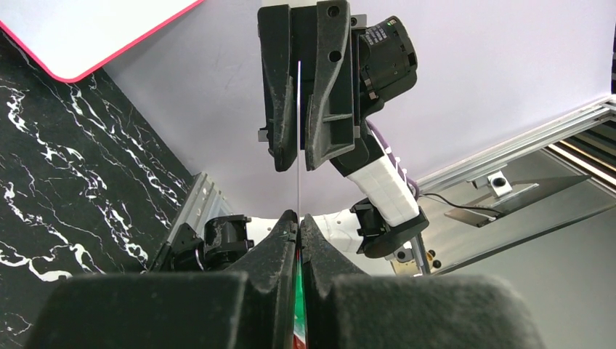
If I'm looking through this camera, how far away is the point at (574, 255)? 242.1 cm
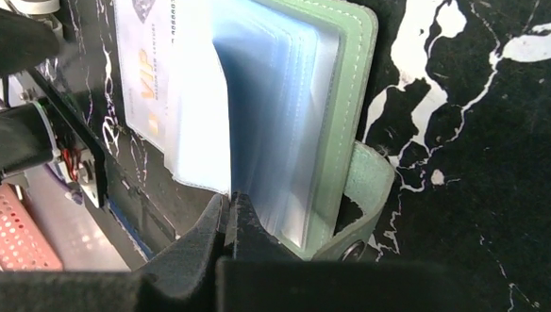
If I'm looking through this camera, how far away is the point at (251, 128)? 16.0 cm
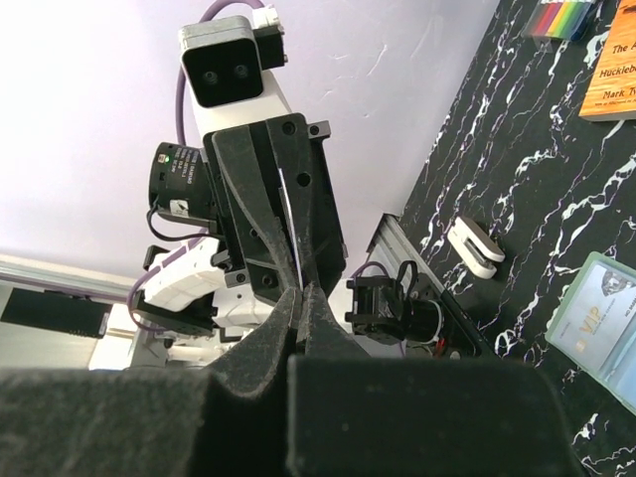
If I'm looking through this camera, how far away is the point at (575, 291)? 41.7 cm
